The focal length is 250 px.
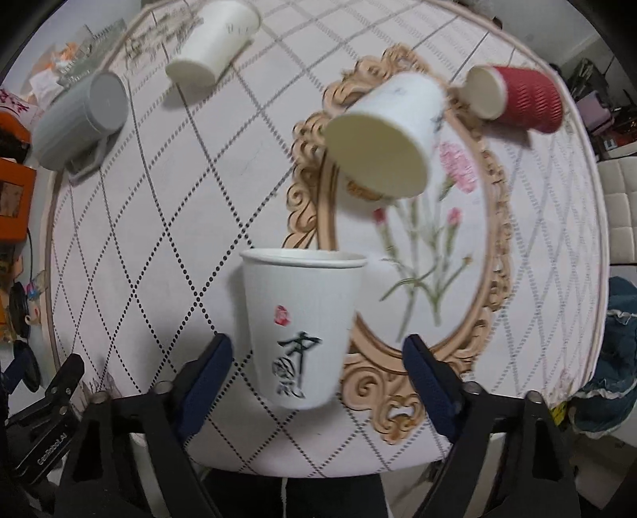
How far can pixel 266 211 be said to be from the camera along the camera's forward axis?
174mm

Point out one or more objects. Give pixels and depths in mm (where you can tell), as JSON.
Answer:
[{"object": "upright cup", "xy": [301, 327], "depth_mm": 110}, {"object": "white cup", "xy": [382, 132], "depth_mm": 114}, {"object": "black clamp", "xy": [48, 422]}, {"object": "red ribbed cup", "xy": [518, 98]}]

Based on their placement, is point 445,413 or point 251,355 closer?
point 445,413

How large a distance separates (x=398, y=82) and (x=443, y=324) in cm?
18.9

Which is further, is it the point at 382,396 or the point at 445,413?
the point at 382,396

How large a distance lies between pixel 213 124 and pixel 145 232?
0.108m

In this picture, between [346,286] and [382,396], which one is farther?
[382,396]

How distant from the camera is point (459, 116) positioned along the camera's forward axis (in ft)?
0.592

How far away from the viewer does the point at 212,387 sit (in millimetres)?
84

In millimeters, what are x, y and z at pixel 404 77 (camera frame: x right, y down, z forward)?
(63, -139, 127)

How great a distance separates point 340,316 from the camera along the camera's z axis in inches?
4.59

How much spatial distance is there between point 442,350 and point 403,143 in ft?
0.537

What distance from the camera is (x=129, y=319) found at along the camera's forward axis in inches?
6.65

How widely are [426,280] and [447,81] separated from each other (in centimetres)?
22.3

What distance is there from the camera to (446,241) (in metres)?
0.181

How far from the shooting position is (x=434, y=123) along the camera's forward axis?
0.121 meters

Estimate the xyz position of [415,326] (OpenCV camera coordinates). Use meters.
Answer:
(0.078, 0.044, 0.180)

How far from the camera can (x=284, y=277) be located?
0.345ft
